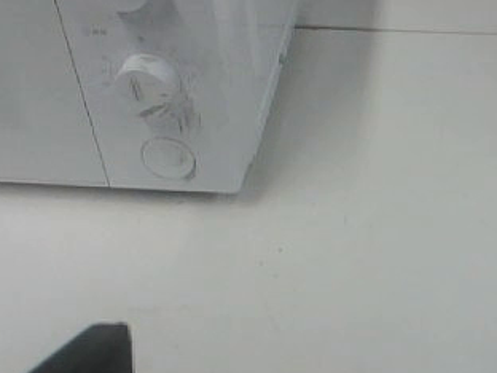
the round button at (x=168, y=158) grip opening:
3.6 cm
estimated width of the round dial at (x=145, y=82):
3.2 cm
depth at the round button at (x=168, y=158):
52.6 cm
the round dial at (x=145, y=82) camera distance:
46.6 cm
